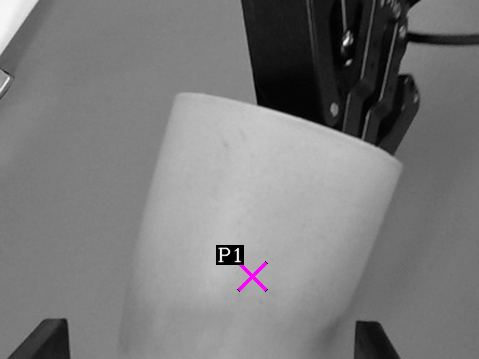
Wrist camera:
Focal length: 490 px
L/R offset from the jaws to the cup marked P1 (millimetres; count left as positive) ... -14
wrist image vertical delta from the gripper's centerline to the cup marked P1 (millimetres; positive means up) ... 26
